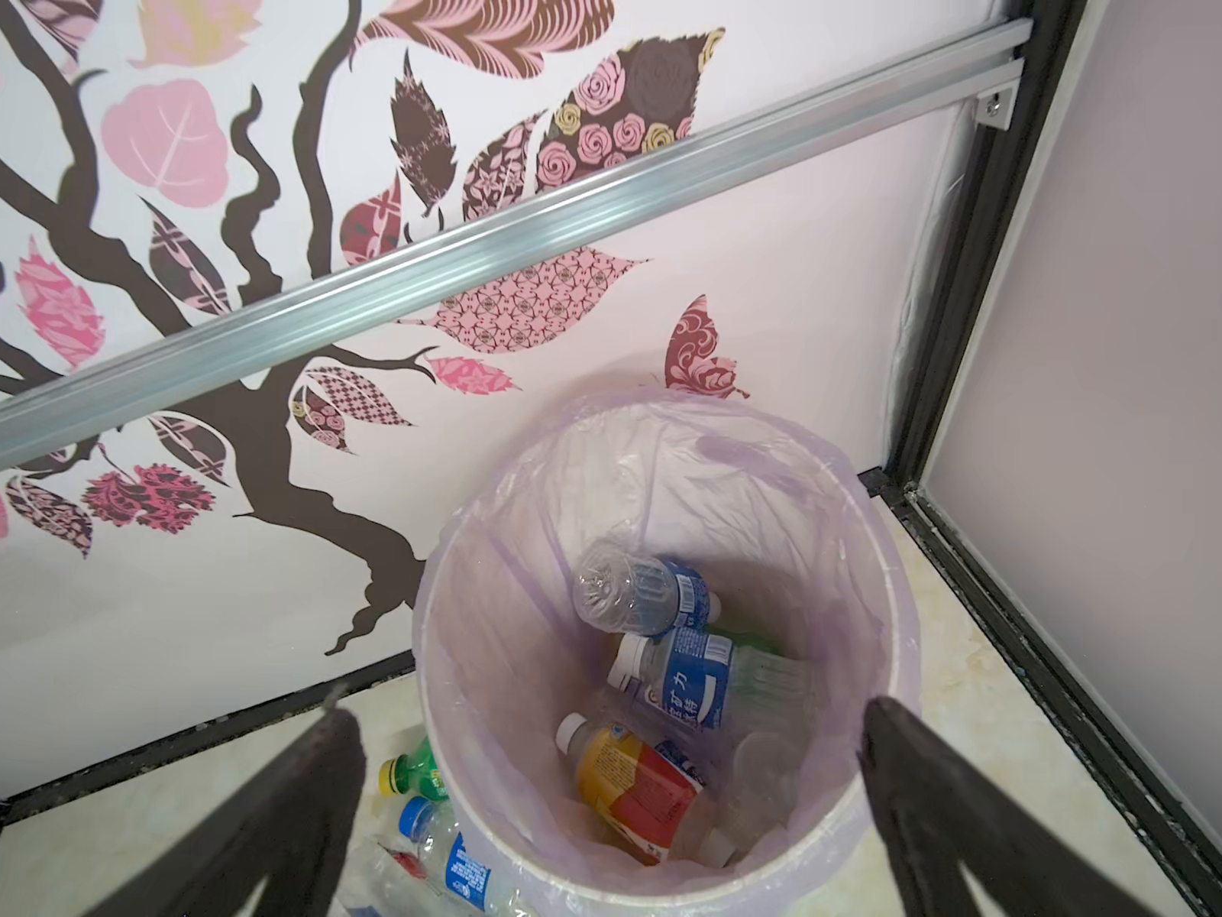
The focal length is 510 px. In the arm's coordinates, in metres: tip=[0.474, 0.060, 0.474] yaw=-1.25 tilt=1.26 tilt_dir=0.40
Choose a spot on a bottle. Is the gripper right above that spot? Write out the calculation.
Bottle: at (638, 594)
Going straight down, the gripper lands at: (702, 866)
Offset right in the image ≈ -0.046 m
Offset up in the image ≈ 0.198 m
Image right, in the arm's axes = (cos(yaw), sin(yaw)) = (cos(-1.25), sin(-1.25)) = (0.315, -0.949)
Image up, in the arm's axes = (-sin(yaw), cos(yaw)) = (0.949, 0.315)
Move = offset right × image right + offset up × image up = -0.046 × (0.315, -0.949) + 0.198 × (0.949, 0.315) = (0.173, 0.106) m
New position = tip + move = (0.474, 0.060) + (0.173, 0.106) = (0.647, 0.166) m
Distance to move = √(0.173² + 0.106²) = 0.203 m
Lined up (within 0.02 m)? 0.203 ≥ 0.02, so no
